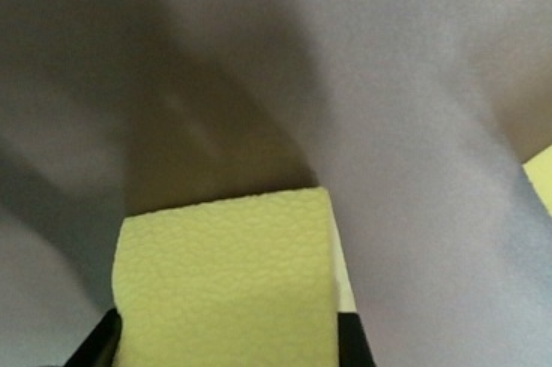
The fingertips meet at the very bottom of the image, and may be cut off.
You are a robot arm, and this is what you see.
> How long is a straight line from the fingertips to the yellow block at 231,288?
That's about 4 centimeters.
